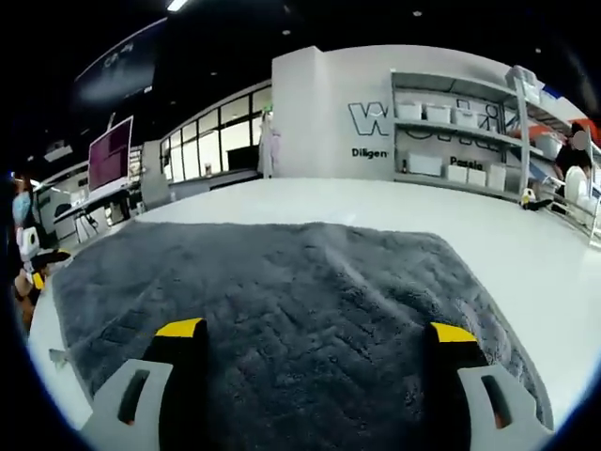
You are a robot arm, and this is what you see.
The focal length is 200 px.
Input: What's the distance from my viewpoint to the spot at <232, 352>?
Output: roughly 99 mm
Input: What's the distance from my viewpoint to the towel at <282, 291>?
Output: roughly 158 mm
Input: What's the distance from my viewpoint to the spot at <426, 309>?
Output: roughly 119 mm
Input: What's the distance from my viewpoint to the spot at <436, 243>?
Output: roughly 218 mm
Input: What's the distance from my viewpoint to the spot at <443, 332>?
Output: roughly 84 mm
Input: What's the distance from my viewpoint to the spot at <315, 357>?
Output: roughly 98 mm
